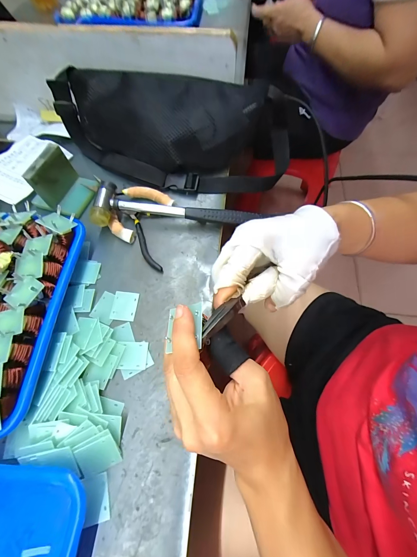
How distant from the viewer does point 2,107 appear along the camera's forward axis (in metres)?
0.459

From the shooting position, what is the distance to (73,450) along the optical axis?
0.222m

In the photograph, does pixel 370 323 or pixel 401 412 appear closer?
pixel 401 412

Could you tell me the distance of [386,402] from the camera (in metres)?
0.255

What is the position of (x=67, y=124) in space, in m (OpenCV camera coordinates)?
(-0.229, -0.250, 0.395)

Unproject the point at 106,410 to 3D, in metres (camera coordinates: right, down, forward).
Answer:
(-0.104, 0.134, 0.247)

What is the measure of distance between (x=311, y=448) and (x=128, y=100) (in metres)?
0.569

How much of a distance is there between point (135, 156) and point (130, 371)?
0.985 feet

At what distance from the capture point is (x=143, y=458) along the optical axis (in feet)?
0.761

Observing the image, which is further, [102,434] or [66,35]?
[66,35]

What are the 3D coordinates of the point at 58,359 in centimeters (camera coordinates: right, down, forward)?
(-16.0, 8.6, 25.9)

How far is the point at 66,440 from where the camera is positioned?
22.3cm

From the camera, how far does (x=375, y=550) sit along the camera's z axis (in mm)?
238

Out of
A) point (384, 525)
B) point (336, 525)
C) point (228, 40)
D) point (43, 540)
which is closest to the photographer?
point (43, 540)

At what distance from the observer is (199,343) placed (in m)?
0.167

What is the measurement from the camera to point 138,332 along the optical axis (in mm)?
282

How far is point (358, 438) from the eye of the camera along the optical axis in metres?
0.262

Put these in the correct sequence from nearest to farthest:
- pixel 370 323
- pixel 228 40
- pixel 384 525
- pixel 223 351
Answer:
pixel 223 351 → pixel 384 525 → pixel 228 40 → pixel 370 323

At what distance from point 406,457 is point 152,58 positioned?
0.545 meters

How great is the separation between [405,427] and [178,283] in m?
0.270

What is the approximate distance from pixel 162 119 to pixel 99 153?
121 millimetres

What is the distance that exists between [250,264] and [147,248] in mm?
177

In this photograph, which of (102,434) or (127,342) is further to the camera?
(127,342)
